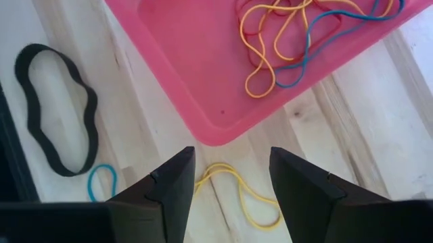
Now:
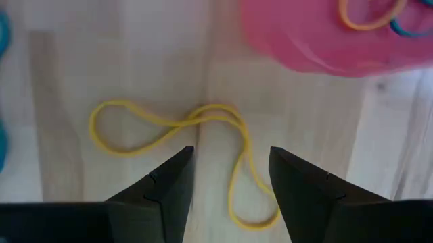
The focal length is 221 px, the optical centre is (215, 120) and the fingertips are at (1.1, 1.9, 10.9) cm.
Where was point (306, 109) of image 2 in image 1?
[261, 145]
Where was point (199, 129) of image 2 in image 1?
[211, 181]
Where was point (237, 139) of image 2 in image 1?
[233, 178]
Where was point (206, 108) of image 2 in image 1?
[210, 168]
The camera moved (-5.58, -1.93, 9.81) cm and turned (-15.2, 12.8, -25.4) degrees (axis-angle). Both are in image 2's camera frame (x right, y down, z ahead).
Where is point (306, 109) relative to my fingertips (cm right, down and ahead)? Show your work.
Same point in image 1: (261, 145)
Lens distortion: small
Without the rotation = (261, 145) rotated by (15.2, -12.8, 25.4) degrees = (210, 94)
Disparity in x = 210 - 306 = -96 px
Pixels from centre = 210 - 215 = -5 px
Depth = (focal length * move right - pixels from centre * move ahead) / disparity = (221 * (-5.58) - (-5) * 9.81) / (-96) = (-1233.18 - (-49.05)) / (-96) = -1184.13 / (-96) = 12.3 cm
Right of the camera = (x - centre x) * depth / focal length = (306 - 215) * 12.3 / 221 = 5.1 cm
Down from the camera = (y - centre y) * depth / focal length = (109 - 120) * 12.3 / 221 = -0.6 cm
From the fingertips = (right, down, depth) - fingertips = (5.1, -0.6, 12.3) - (1.1, 1.9, 10.9) = (4.0, -2.5, 1.4) cm
Between the fingers? no
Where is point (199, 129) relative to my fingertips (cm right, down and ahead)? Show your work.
Same point in image 1: (211, 181)
Lens distortion: small
Without the rotation = (211, 181) rotated by (15.2, -12.8, 25.4) degrees = (149, 105)
Disparity in x = 149 - 199 = -50 px
Pixels from centre = 149 - 215 = -66 px
Depth = (focal length * move right - pixels from centre * move ahead) / disparity = (221 * (-5.58) - (-66) * 9.81) / (-50) = (-1233.18 - (-647.46)) / (-50) = -585.72 / (-50) = 11.7 cm
Right of the camera = (x - centre x) * depth / focal length = (199 - 215) * 11.7 / 221 = -0.8 cm
Down from the camera = (y - centre y) * depth / focal length = (129 - 120) * 11.7 / 221 = 0.5 cm
From the fingertips = (right, down, depth) - fingertips = (-0.8, 0.5, 11.7) - (1.1, 1.9, 10.9) = (-1.9, -1.4, 0.8) cm
Between the fingers? maybe
